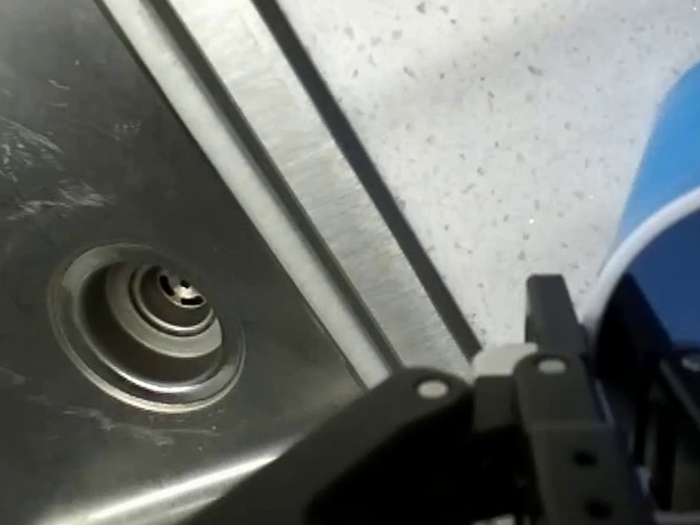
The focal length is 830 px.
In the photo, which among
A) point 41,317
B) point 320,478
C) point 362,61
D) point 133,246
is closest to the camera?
point 320,478

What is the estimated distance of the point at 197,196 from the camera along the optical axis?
44.6 cm

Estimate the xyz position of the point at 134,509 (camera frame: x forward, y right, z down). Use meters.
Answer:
(0.549, -0.135, 0.156)

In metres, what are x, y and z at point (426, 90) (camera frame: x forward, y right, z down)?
(0.249, 0.023, -0.052)

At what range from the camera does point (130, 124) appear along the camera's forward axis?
429mm

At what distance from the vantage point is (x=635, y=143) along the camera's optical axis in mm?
243

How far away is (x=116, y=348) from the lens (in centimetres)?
53.6

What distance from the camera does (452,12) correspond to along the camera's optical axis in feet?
0.772

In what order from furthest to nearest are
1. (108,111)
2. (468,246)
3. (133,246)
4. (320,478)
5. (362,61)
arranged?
(133,246), (108,111), (468,246), (362,61), (320,478)

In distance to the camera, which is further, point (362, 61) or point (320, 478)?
point (362, 61)

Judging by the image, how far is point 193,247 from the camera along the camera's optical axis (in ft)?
1.533

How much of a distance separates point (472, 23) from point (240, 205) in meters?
0.103

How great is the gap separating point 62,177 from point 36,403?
166mm

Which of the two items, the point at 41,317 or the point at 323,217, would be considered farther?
the point at 41,317

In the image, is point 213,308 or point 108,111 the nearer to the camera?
point 108,111

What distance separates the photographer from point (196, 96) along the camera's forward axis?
10.59 inches

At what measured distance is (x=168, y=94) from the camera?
0.899 feet

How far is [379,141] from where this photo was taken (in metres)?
0.261

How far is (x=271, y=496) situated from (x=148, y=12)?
0.195 meters

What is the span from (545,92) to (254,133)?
0.092m

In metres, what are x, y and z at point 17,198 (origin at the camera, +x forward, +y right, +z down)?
(0.470, -0.178, -0.035)

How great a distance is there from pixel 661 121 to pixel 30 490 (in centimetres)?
49.7

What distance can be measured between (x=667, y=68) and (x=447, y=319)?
0.366 feet
